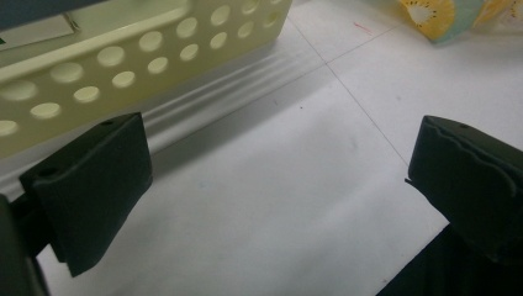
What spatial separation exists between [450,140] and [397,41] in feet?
0.427

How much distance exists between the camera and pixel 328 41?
0.162 m

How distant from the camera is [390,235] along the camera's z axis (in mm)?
125

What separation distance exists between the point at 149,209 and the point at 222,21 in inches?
3.35

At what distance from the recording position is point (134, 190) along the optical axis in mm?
76

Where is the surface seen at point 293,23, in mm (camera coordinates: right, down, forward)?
(21, -76, 162)

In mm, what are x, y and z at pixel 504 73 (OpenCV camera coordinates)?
(164, -50, 179)

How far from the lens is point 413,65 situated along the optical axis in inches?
6.60

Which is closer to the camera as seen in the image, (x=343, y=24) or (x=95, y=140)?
(x=95, y=140)

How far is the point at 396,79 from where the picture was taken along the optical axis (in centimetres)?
16.1

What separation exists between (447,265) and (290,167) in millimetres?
86

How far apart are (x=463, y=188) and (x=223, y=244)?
8.5 centimetres

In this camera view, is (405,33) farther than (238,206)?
Yes

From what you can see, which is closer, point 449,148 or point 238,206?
point 449,148

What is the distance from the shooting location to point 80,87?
0.098 m

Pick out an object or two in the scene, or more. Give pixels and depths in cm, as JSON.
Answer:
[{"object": "basket wall", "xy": [123, 56], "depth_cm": 9.7}, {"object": "bag", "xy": [444, 15], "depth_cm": 16.0}]

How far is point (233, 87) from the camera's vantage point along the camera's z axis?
13.9 cm

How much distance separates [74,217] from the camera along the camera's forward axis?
0.184ft
